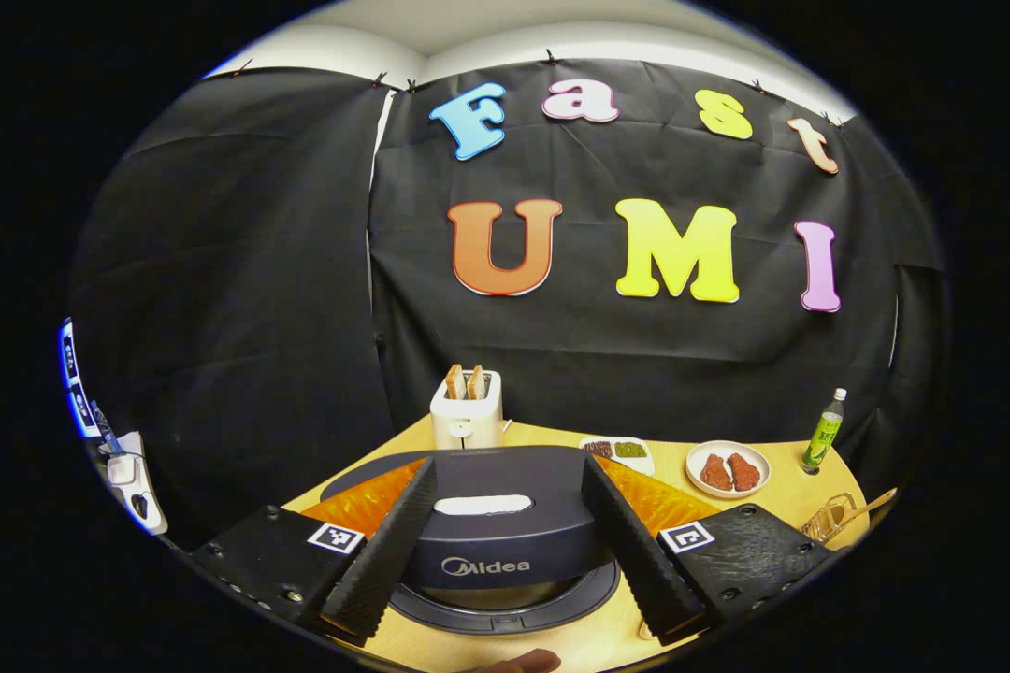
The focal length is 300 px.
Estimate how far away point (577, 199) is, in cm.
68.1
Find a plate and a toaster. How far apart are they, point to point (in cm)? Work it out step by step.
Plate: pixel (728, 469), depth ≈ 41.7 cm
Toaster: pixel (467, 411), depth ≈ 45.7 cm
Gap across the image ≈ 51.2 cm
Depth gap = 45.7 - 41.7 = 4.0 cm
Total distance = sqrt(gap across the image^2 + depth gap^2) = sqrt(51.2^2 + 4.0^2) = 51.4 cm
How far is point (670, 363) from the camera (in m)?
0.685
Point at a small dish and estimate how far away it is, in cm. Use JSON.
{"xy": [617, 451], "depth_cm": 54.3}
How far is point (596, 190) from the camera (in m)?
0.661
